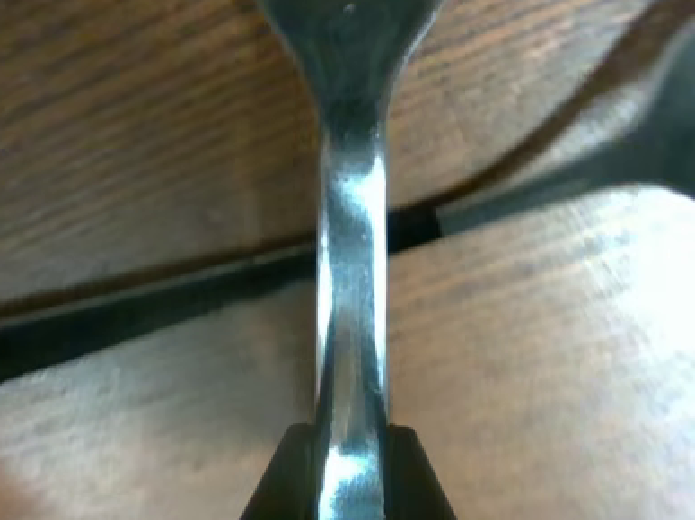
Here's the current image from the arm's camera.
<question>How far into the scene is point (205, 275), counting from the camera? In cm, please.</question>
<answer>about 8.5 centimeters</answer>
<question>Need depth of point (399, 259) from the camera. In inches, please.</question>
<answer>about 3.3 inches</answer>
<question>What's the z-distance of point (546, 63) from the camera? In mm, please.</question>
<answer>about 69 millimeters</answer>
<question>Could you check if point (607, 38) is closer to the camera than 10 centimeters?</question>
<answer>yes</answer>
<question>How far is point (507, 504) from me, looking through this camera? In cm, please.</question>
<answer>about 11.3 centimeters</answer>
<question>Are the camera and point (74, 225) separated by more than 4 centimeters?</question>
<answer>yes</answer>
